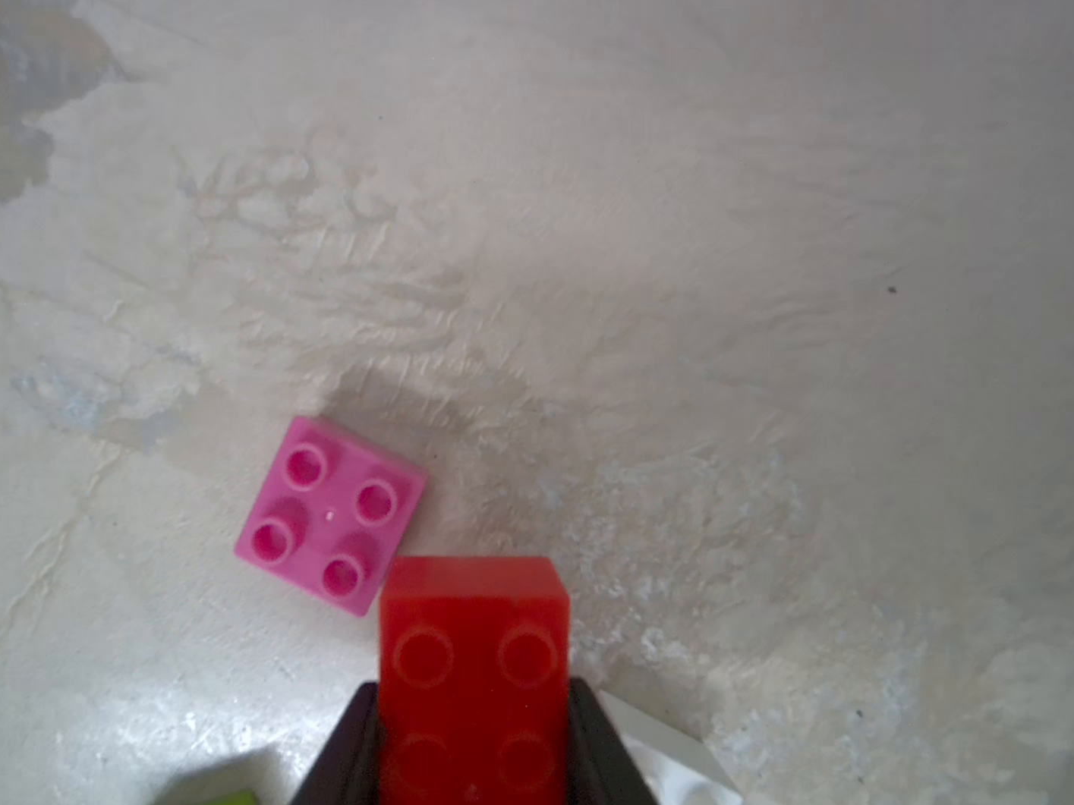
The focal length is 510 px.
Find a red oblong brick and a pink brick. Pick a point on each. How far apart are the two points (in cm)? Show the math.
Red oblong brick: at (474, 660), depth ≈ 8.0 cm
Pink brick: at (329, 515), depth ≈ 11.2 cm
Difference across the image ≈ 3.6 cm
Depth difference = 11.2 - 8.0 = 3.2 cm
Distance = √(difference across the image² + depth difference²) = √(3.6² + 3.2²) = 4.8 cm
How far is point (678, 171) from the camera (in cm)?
13.3
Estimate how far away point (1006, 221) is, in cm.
13.7
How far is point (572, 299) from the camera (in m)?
0.133
